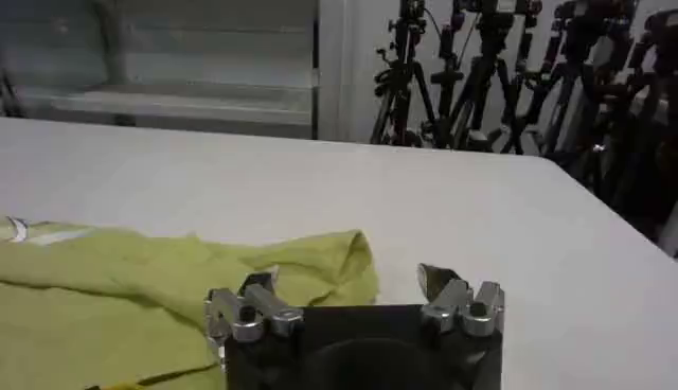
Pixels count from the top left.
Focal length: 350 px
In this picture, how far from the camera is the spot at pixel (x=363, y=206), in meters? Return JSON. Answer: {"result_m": 0.420}
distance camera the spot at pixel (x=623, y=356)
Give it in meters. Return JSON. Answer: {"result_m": 0.240}
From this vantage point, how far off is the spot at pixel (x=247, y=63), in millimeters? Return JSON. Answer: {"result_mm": 1383}
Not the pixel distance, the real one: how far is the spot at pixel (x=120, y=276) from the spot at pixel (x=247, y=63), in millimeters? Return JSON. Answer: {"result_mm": 1279}
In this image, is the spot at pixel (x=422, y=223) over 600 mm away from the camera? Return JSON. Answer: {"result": false}
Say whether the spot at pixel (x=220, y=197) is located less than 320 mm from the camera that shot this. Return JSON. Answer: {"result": false}
